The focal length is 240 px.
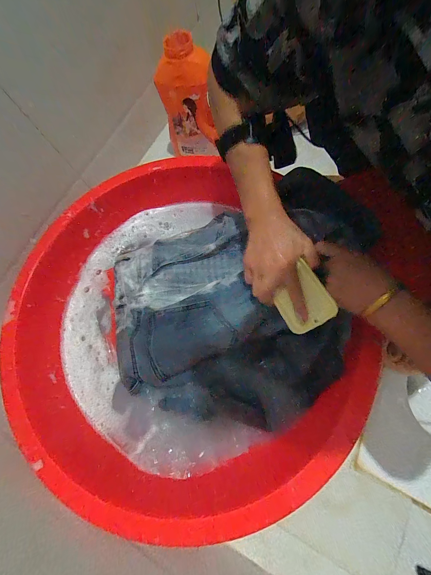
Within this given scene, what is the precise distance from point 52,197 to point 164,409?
514 mm

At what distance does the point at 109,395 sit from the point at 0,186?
0.457m

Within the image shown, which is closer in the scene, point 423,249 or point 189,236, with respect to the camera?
point 423,249

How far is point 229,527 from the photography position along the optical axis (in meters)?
0.320

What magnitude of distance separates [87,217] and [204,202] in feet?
0.871

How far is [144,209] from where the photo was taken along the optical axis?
57.8 cm

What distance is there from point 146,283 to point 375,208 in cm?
39.6

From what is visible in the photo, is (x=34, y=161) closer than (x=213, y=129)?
Yes

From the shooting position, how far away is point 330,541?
1.384 feet

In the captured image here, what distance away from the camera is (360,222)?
0.295 metres

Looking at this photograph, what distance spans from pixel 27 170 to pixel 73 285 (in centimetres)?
24.7

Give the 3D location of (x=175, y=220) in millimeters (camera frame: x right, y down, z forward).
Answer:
(-98, -165, 587)

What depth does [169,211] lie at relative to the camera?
0.588 meters

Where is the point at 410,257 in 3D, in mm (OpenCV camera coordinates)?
(220, -34, 270)

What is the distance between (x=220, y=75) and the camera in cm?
27.9

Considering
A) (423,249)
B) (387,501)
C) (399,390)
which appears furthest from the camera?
(399,390)

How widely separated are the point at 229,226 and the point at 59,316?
414 millimetres

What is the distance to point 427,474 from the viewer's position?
0.441 meters

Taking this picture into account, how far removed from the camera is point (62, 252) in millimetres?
512

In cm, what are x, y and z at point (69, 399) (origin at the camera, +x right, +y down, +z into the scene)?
(-28.9, 22.2, 47.4)

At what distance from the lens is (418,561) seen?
1.333 ft

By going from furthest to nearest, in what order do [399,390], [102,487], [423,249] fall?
[399,390] → [102,487] → [423,249]

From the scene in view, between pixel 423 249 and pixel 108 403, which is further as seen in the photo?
pixel 108 403
